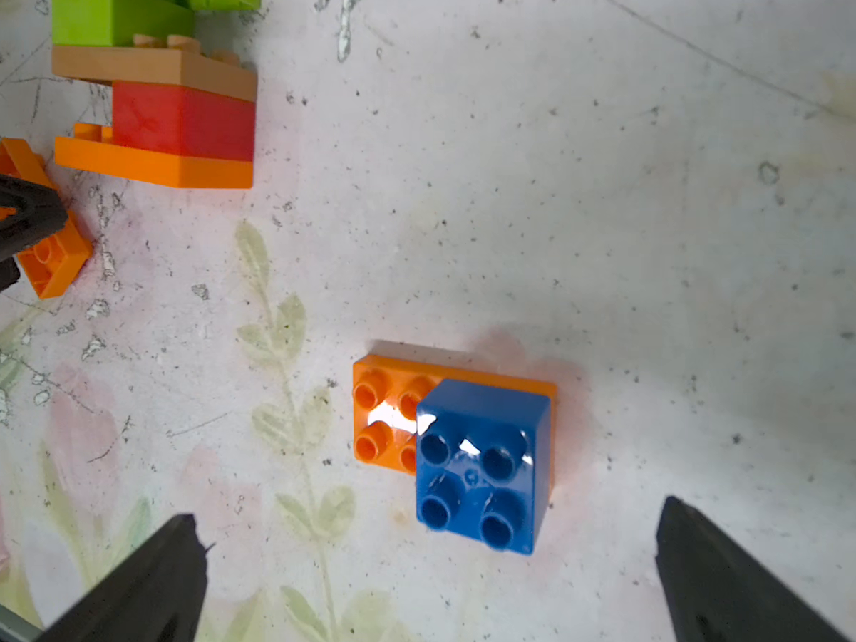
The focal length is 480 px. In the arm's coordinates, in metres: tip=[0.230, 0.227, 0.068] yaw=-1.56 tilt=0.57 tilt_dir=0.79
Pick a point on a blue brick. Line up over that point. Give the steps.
Blue brick: pixel (484, 453)
Where the gripper would land: (475, 473)
Offset right in the image ≈ 0.004 m
Offset up in the image ≈ 0.007 m
Image right, in the arm's axes = (cos(yaw), sin(yaw)) = (cos(-1.56), sin(-1.56)) = (0.011, -1.000)
Image up, in the arm's axes = (-sin(yaw), cos(yaw)) = (1.000, 0.011)
Move = offset right × image right + offset up × image up = 0.004 × (0.011, -1.000) + 0.007 × (1.000, 0.011) = (0.007, -0.004) m
Target = tip + move = (0.230, 0.227) + (0.007, -0.004) = (0.237, 0.223) m
Distance to move = √(0.007² + (-0.004)²) = 0.008 m
Already lined up (within 0.02 m)? 0.008 < 0.02, so yes
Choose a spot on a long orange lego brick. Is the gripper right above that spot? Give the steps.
Long orange lego brick: pixel (393, 385)
Where the gripper would land: (475, 473)
Offset right in the image ≈ -0.033 m
Offset up in the image ≈ 0.011 m
Image right, in the arm's axes = (cos(yaw), sin(yaw)) = (cos(-1.56), sin(-1.56)) = (0.011, -1.000)
Image up, in the arm's axes = (-sin(yaw), cos(yaw)) = (1.000, 0.011)
Move = offset right × image right + offset up × image up = -0.033 × (0.011, -1.000) + 0.011 × (1.000, 0.011) = (0.011, 0.033) m
Target = tip + move = (0.230, 0.227) + (0.011, 0.033) = (0.241, 0.260) m
Distance to move = √(0.011² + 0.033²) = 0.035 m
Lined up (within 0.02 m)? 0.035 ≥ 0.02, so no
